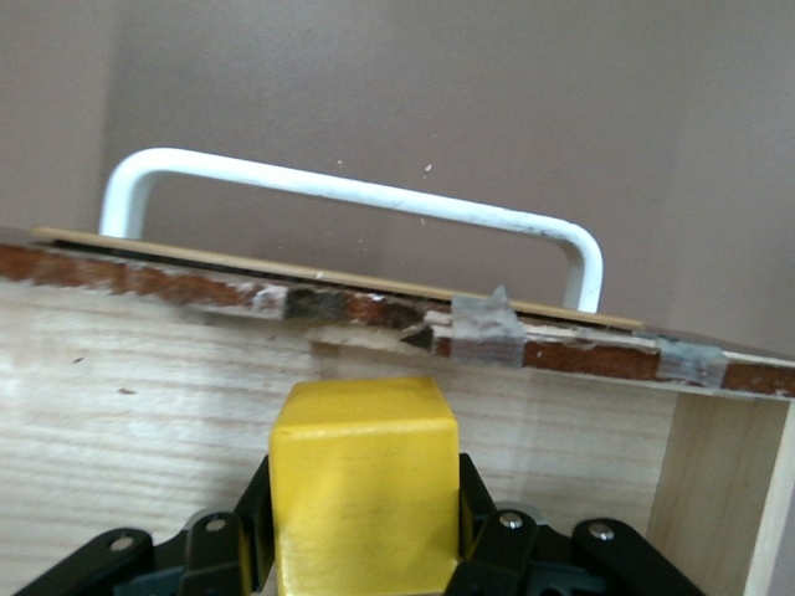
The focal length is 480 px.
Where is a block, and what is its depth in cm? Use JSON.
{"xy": [364, 492], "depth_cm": 12.4}
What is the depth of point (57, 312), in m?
0.175
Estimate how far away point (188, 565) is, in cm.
9.7
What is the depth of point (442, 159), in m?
0.299
